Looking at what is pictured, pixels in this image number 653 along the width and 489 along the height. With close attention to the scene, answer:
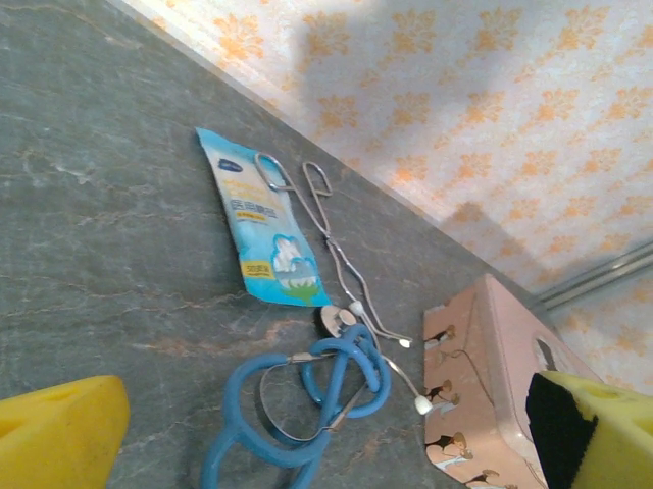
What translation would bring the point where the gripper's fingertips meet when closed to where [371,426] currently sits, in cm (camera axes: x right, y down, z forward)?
(3.8, 10.6, 21.7)

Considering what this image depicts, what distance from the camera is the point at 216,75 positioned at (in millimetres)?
429

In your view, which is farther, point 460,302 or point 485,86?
point 485,86

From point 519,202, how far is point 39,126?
632 millimetres

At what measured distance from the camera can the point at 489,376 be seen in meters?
0.330

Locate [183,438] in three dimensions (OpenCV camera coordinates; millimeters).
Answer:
(-74, 104, 214)

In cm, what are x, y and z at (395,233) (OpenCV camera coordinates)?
(9.5, -1.5, 51.5)

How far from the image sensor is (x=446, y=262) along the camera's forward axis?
0.577 metres

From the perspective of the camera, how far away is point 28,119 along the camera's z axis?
0.825 feet

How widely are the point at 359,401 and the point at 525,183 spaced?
46.8 centimetres

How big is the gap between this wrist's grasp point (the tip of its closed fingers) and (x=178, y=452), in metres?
0.156

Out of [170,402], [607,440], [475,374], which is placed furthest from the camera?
[475,374]

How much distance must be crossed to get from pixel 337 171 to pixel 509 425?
327 mm

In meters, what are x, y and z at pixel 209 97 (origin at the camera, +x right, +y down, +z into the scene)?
(-0.112, -0.148, 0.399)

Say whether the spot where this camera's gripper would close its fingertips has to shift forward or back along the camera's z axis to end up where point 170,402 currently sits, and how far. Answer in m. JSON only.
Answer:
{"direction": "forward", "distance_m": 0.126}

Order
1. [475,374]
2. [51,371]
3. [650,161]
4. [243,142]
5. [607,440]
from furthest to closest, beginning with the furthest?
[650,161]
[243,142]
[475,374]
[51,371]
[607,440]

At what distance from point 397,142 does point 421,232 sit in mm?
133

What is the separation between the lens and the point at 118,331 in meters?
0.221

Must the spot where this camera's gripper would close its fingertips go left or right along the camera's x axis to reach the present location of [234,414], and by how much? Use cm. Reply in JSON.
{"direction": "left", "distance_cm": 4.7}

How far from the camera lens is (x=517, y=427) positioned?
290 mm

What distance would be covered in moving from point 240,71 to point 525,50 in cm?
32.9

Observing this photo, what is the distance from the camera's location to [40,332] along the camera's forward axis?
0.641 feet

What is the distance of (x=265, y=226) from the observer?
32.0cm

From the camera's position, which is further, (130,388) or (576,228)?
(576,228)

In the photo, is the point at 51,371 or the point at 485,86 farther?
the point at 485,86

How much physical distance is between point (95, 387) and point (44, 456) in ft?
0.052

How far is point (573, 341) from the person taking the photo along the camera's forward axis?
0.790 meters
